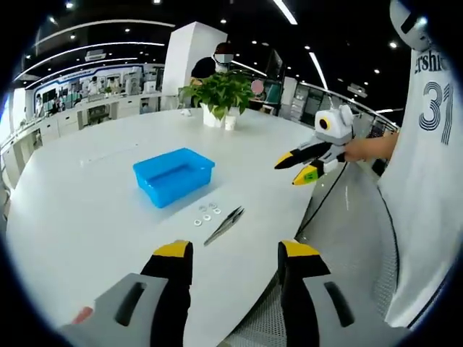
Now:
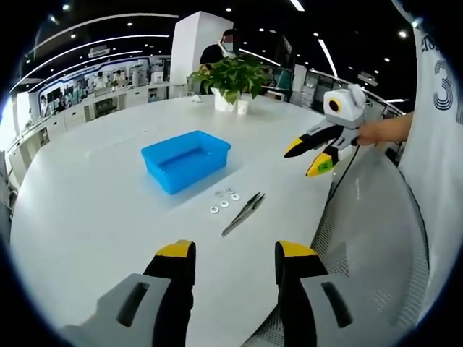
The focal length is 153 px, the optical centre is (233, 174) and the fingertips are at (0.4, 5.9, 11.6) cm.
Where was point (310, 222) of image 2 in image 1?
[287, 233]
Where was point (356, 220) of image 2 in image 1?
[333, 231]
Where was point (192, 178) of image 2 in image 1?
[179, 194]
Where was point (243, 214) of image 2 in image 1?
[223, 227]
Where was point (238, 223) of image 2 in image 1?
[218, 235]
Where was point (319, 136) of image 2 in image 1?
[308, 152]
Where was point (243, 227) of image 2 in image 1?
[223, 238]
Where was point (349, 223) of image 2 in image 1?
[327, 234]
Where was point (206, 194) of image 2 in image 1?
[191, 209]
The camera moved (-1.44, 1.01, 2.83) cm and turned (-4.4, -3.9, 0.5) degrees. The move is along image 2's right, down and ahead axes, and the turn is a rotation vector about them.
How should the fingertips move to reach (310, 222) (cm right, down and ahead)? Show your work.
In image 1: (287, 233)
Lens distortion: too large to triangulate
Depth ≈ 24.3 cm
Right of the camera ≈ 14.0 cm
Down from the camera ≈ 8.7 cm
Offset = (right, down, depth) - fingertips = (14.0, 8.7, 24.3) - (0.4, 5.9, 11.6) = (13.6, 2.8, 12.7) cm
Between the fingers? no
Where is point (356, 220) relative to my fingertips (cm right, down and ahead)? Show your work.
In image 1: (333, 231)
Lens distortion: too large to triangulate
Depth ≈ 20.6 cm
Right of the camera ≈ 22.8 cm
Down from the camera ≈ 8.7 cm
Offset = (right, down, depth) - fingertips = (22.8, 8.7, 20.6) - (0.4, 5.9, 11.6) = (22.4, 2.8, 9.0) cm
Between the fingers? no
